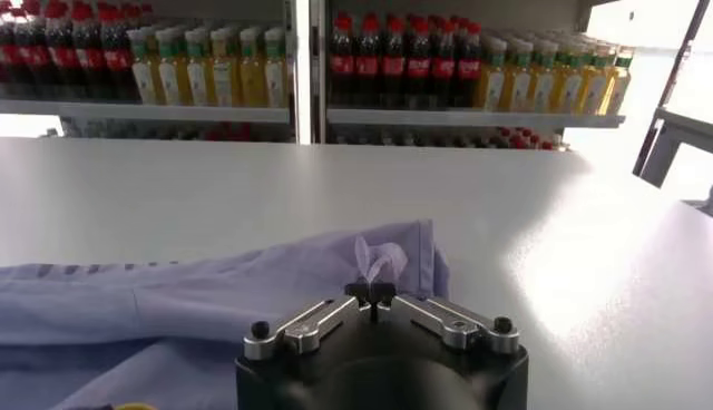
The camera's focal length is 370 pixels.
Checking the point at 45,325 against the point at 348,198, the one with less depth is the point at 45,325.
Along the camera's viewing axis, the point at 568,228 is 36cm out.
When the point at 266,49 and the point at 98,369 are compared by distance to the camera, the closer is the point at 98,369.
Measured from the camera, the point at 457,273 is 29cm away.
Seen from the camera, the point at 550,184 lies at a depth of 45cm.
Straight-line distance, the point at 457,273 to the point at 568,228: 15cm.
